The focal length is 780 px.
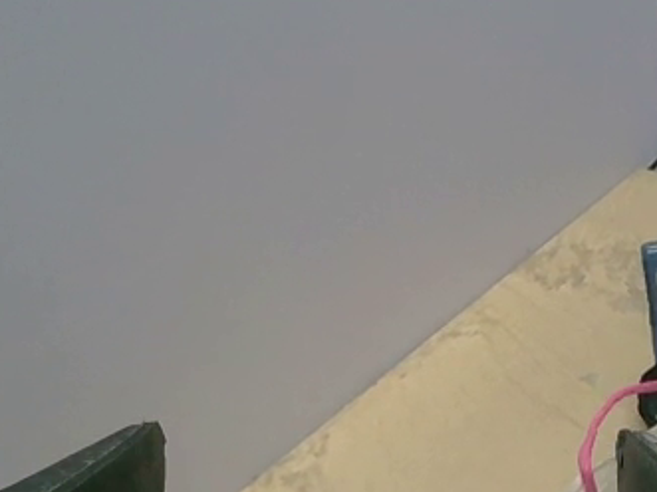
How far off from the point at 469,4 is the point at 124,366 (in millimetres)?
446

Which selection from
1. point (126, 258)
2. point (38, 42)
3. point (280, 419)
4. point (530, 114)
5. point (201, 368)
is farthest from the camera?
point (530, 114)

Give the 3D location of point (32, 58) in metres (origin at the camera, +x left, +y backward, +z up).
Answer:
(0.187, -0.538, 0.118)

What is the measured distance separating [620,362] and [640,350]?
24mm

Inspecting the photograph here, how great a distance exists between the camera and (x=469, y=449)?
2.188 feet

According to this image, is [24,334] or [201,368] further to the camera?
[201,368]

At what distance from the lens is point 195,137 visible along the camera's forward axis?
613 millimetres

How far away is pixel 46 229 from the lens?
568 millimetres

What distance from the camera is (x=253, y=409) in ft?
2.31

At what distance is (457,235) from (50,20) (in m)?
0.43

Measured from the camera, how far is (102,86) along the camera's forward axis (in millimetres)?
566

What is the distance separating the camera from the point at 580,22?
0.83 metres

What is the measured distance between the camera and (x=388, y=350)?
783mm

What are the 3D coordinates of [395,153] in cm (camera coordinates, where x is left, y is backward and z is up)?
(-6.4, -72.7, 8.4)

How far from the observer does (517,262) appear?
868 millimetres

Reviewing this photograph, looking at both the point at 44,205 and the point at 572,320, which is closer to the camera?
the point at 44,205

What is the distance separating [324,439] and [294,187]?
24.4 cm

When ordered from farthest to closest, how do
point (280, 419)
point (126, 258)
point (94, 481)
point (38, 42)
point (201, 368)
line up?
point (280, 419)
point (201, 368)
point (126, 258)
point (38, 42)
point (94, 481)

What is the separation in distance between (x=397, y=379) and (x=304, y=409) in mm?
101

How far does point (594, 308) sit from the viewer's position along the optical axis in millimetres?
768

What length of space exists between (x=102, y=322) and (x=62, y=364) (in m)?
0.04

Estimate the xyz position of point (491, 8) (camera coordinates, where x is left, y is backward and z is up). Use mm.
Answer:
(-157, -751, 226)

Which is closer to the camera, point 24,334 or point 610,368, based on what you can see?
point 24,334
